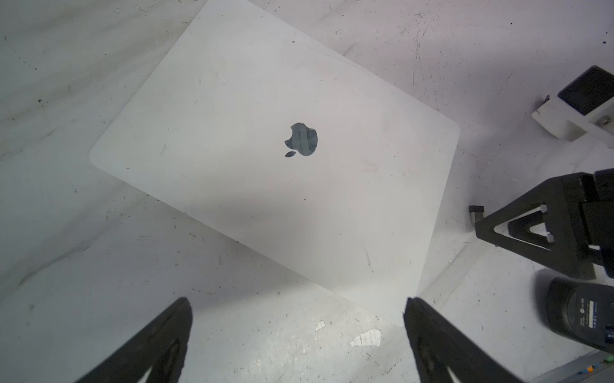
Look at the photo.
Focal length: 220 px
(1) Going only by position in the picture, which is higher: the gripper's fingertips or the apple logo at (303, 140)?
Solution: The apple logo at (303, 140).
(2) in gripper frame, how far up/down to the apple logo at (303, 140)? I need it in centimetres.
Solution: 3.3 cm up.
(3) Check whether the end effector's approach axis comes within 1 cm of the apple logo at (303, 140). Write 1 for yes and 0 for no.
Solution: 0
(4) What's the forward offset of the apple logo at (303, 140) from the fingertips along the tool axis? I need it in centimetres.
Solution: Approximately 14.4 cm.
